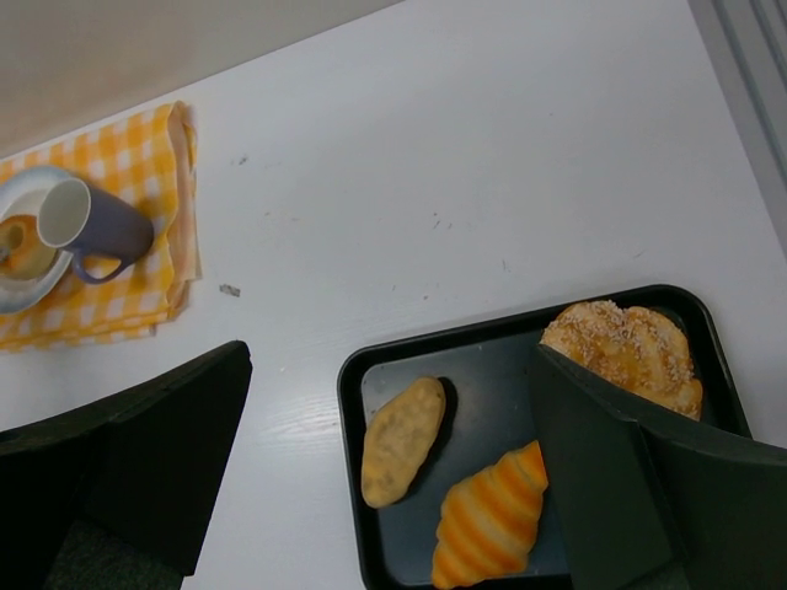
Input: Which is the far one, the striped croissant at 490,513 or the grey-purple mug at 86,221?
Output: the grey-purple mug
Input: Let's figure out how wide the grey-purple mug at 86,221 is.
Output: 8.2 centimeters
